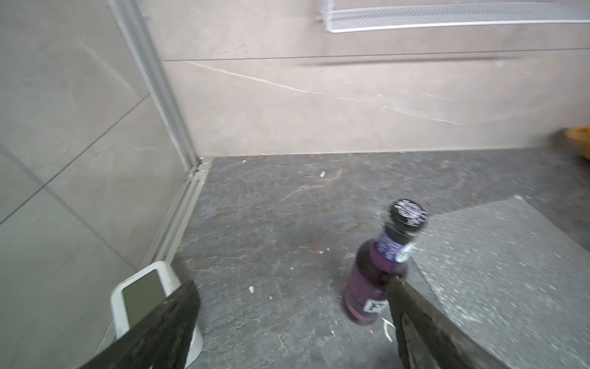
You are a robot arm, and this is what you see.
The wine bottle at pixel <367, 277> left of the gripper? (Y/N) N
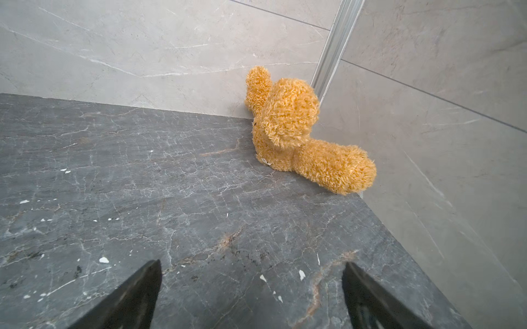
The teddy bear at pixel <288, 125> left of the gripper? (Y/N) N
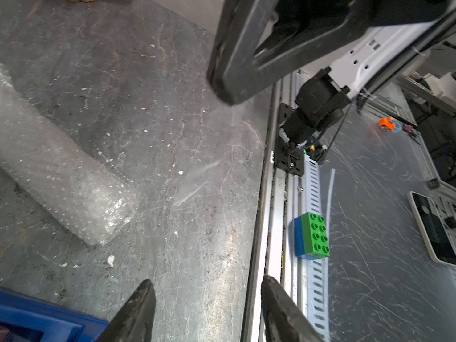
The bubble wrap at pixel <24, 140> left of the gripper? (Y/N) Y
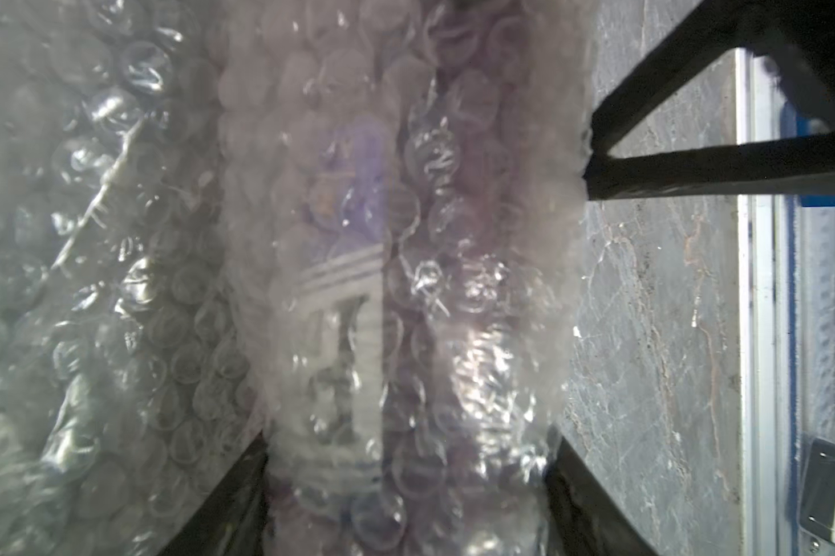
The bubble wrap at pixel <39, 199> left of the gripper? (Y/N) Y
